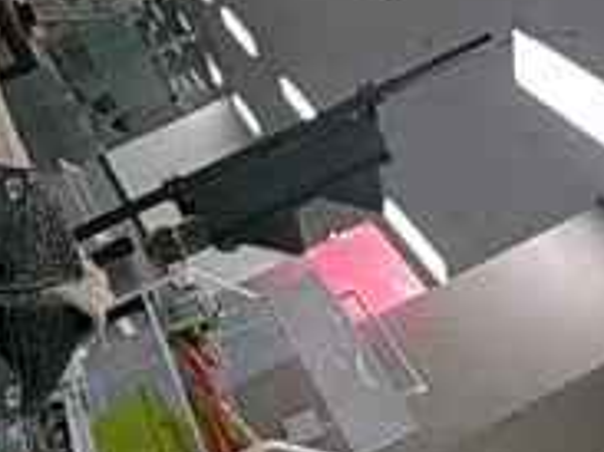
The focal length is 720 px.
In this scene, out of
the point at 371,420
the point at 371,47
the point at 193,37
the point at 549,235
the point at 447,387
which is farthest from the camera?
the point at 193,37

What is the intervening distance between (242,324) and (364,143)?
79.1cm

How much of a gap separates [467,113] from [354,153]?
5.272ft

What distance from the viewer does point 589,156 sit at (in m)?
2.964

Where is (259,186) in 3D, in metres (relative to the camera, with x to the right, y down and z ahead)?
(-0.150, -0.135, 2.559)

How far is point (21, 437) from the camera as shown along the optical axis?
2.546 m

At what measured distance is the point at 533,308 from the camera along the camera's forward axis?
264.5cm

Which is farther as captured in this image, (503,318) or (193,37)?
(193,37)

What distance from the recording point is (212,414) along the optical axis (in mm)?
1847

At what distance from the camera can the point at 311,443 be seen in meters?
2.481

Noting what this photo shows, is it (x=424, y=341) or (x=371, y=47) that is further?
(x=371, y=47)

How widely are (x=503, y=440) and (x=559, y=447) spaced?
1.036ft

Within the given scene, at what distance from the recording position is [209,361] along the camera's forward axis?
213.4 centimetres

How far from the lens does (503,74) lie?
340.2cm

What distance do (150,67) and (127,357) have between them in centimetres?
697.2

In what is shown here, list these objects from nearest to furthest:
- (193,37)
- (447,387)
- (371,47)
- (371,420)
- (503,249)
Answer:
(371,420) → (447,387) → (503,249) → (371,47) → (193,37)

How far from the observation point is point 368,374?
2.084m

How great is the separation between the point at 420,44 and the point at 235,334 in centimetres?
232.2

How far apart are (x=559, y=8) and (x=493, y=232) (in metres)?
1.771

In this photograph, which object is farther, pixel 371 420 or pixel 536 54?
pixel 536 54

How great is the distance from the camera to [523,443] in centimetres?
247.7

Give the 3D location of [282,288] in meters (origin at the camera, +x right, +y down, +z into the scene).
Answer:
(-0.065, 0.212, 2.392)

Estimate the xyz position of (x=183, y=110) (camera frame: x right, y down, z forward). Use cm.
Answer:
(-143.6, -138.5, 889.8)
